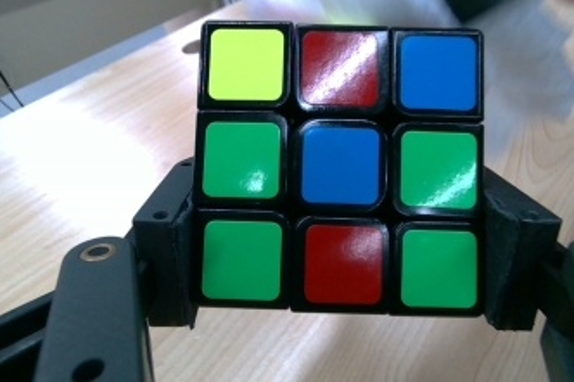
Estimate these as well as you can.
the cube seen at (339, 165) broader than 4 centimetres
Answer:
yes
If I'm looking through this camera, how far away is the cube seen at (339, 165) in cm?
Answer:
8.1 centimetres
